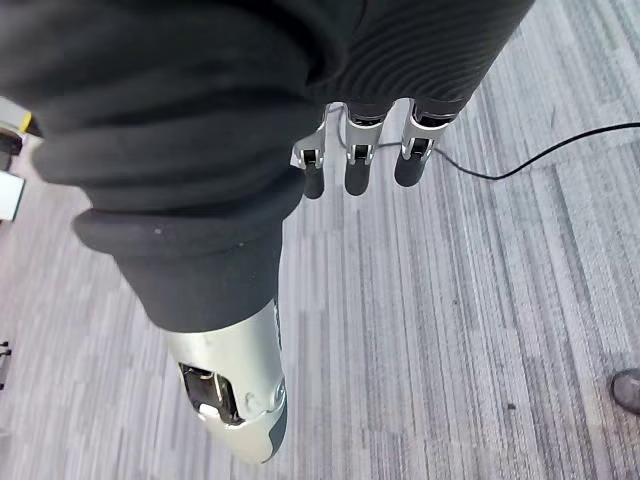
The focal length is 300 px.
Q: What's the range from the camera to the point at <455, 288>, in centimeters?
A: approximately 60.8 cm
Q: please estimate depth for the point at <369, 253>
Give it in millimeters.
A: approximately 733 mm
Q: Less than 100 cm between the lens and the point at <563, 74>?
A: yes
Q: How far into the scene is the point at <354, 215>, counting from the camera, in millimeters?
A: approximately 784 mm
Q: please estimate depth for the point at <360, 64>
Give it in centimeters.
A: approximately 5.3 cm
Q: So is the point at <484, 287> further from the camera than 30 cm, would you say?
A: yes
